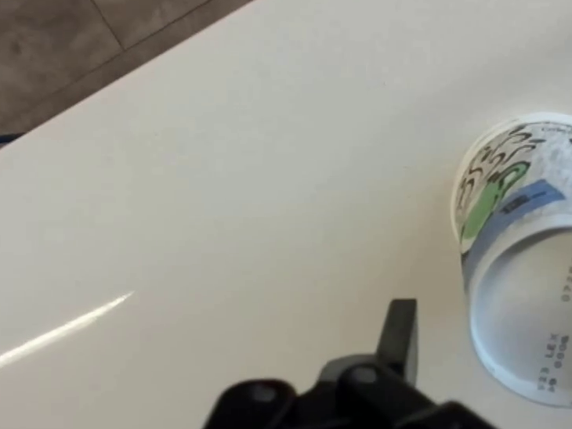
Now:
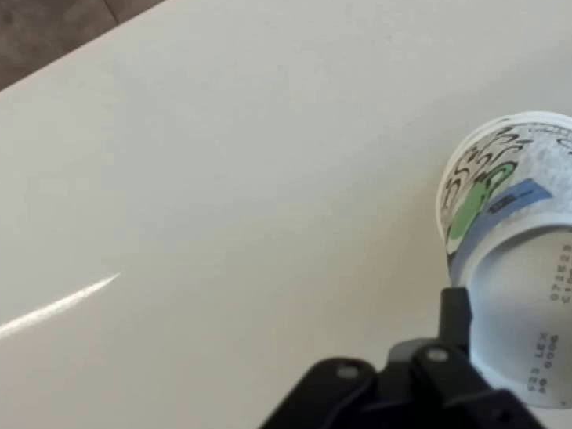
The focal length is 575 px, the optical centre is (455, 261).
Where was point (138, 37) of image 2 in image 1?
[135, 91]
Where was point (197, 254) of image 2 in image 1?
[199, 300]
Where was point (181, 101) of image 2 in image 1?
[179, 151]
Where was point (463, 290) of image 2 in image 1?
moved
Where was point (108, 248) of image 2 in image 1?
[112, 296]
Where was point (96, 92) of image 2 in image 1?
[96, 145]
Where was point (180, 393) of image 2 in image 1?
out of view
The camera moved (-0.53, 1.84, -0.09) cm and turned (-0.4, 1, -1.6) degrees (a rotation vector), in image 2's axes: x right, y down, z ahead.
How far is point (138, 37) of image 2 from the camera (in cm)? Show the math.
In image 1: (135, 91)
Lens distortion: small
Corrected for the turn = (135, 91) rotated by (0.4, -1, 1.6) degrees = (126, 76)
Parallax in y = 76 − 37 = 39 px
Pixels from centre = 76 − 261 = -185 px
Depth = (focal length × move down − pixels from centre × move ahead) ÷ parallax = (575 × 1.84 − (-185) × (-0.09)) ÷ 39 = (1058 − 16.65) ÷ 39 = 1041.35 ÷ 39 = 26.7 cm
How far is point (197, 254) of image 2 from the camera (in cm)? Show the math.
In image 1: (199, 300)
Lens distortion: small
Corrected for the turn = (199, 300) rotated by (0.4, -1, 1.6) degrees = (186, 289)
Parallax in y = 289 − 254 = 35 px
Pixels from centre = 289 − 261 = 28 px
Depth = (focal length × move down − pixels from centre × move ahead) ÷ parallax = (575 × 1.84 − 28 × (-0.09)) ÷ 35 = (1058 − (-2.52)) ÷ 35 = 1060.52 ÷ 35 = 30.3 cm
